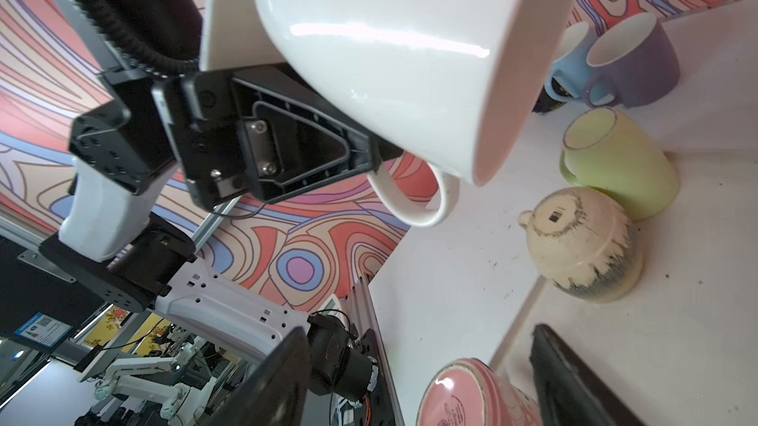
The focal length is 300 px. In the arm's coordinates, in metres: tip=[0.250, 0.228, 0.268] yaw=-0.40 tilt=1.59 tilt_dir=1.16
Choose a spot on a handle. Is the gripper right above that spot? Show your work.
Handle: at (400, 205)
Spot straight below the gripper: below the image
Error right in the image ≈ 0.007 m
Error up in the image ≈ 0.051 m
Image right, in the arm's axes = (cos(yaw), sin(yaw)) = (cos(-0.40), sin(-0.40)) = (0.921, -0.389)
Image up, in the arm's axes = (-sin(yaw), cos(yaw)) = (0.389, 0.921)
Move = error right · image right + error up · image up = 0.007 · (0.921, -0.389) + 0.051 · (0.389, 0.921) = (0.026, 0.044) m
Target = tip + move = (0.250, 0.228) + (0.026, 0.044) = (0.276, 0.272) m
Distance to move = √(0.026² + 0.044²) = 0.051 m
Lined up (within 0.02 m)? 0.051 ≥ 0.02, so no
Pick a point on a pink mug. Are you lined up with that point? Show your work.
Pink mug: at (472, 405)
Spot straight below the gripper: below the image
Error right in the image ≈ -0.077 m
Error up in the image ≈ 0.066 m
Image right, in the arm's axes = (cos(yaw), sin(yaw)) = (cos(-0.40), sin(-0.40)) = (0.921, -0.389)
Image up, in the arm's axes = (-sin(yaw), cos(yaw)) = (0.389, 0.921)
Move = error right · image right + error up · image up = -0.077 · (0.921, -0.389) + 0.066 · (0.389, 0.921) = (-0.045, 0.091) m
Target = tip + move = (0.250, 0.228) + (-0.045, 0.091) = (0.205, 0.319) m
Distance to move = √((-0.045)² + 0.091²) = 0.102 m
Lined up (within 0.02 m)? 0.102 ≥ 0.02, so no
